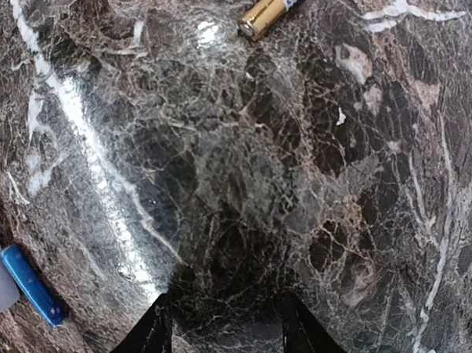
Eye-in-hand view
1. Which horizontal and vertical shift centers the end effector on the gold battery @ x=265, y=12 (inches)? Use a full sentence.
To aim the arm at the gold battery @ x=265, y=12, jog it 0.5 in right and 4.0 in up.
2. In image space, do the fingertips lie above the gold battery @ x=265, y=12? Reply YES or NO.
NO.
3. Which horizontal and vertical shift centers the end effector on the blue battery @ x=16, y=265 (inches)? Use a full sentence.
To aim the arm at the blue battery @ x=16, y=265, jog it 3.8 in left and 0.3 in up.
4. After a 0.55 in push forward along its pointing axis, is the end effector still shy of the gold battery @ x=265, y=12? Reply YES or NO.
YES
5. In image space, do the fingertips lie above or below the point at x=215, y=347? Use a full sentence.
The fingertips appear above the point at x=215, y=347 in the photo.
